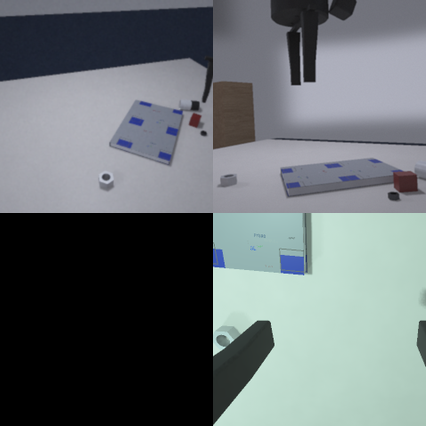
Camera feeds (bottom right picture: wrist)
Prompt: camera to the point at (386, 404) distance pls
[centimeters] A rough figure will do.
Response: 38cm

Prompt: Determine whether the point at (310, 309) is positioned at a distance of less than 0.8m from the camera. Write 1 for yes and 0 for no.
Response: 1

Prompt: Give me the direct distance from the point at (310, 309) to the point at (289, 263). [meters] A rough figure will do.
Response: 0.07m

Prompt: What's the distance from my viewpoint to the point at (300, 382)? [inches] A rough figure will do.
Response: 16in

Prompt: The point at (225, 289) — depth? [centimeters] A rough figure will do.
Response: 35cm

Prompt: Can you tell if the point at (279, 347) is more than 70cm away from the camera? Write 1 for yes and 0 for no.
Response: 0

